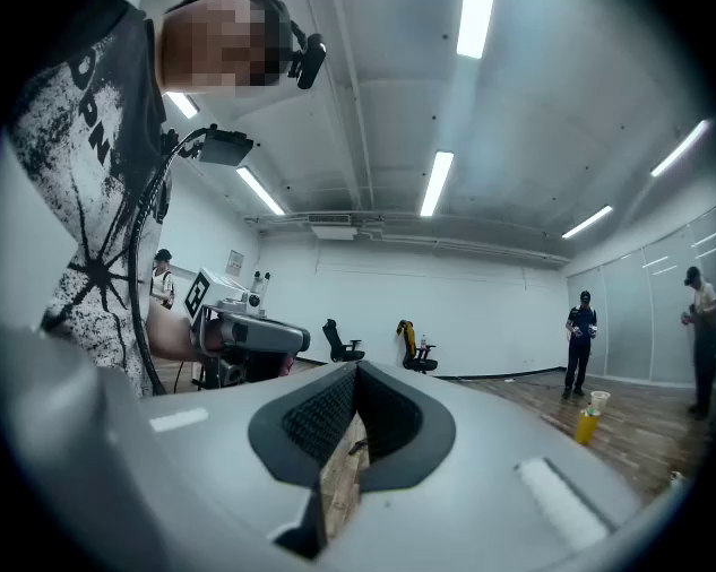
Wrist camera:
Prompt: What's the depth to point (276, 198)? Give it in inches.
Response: Roughly 126.0 inches.

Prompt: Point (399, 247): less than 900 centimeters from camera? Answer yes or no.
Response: yes

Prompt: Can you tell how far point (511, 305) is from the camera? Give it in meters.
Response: 3.163 meters from the camera.

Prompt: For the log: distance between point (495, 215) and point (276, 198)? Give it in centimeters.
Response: About 508.8 centimeters, straight-line.

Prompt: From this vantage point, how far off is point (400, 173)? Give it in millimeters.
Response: Roughly 2628 millimeters from the viewpoint.

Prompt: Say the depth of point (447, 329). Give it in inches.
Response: I'd say 131.4 inches.

